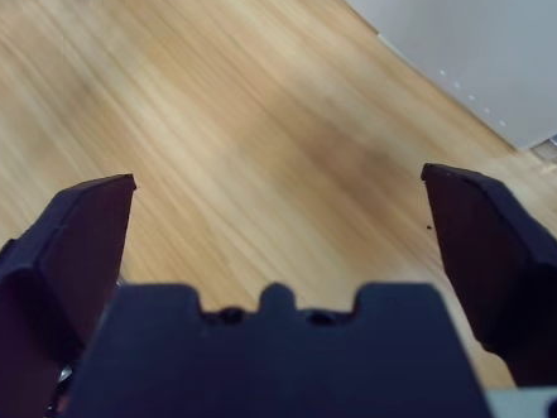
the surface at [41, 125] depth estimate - 32.7 cm
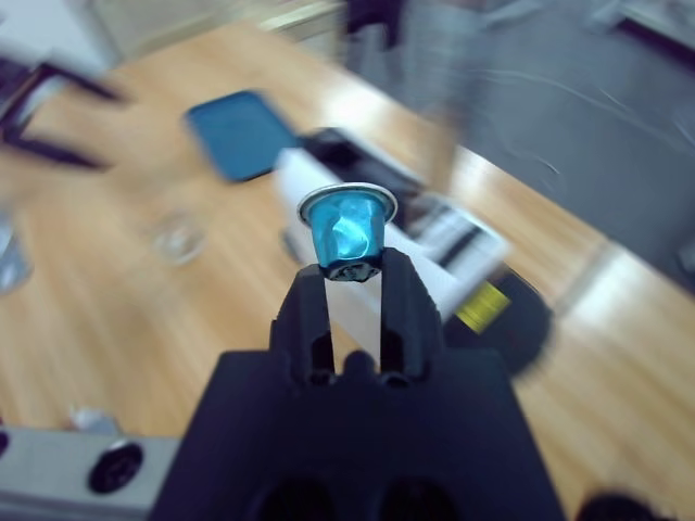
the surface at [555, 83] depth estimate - 214.0 cm
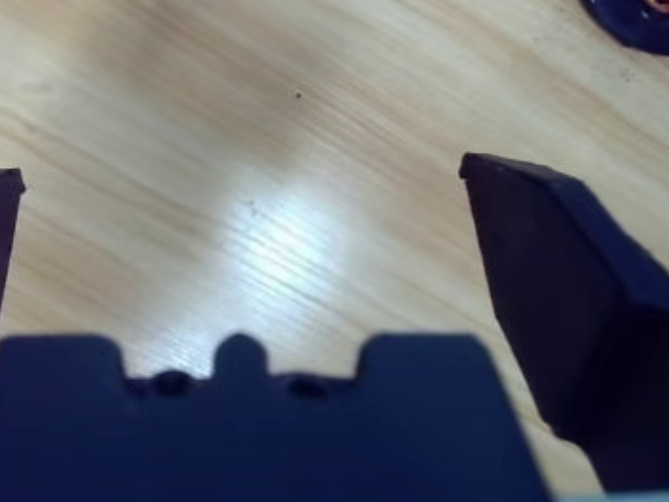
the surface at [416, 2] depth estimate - 27.6 cm
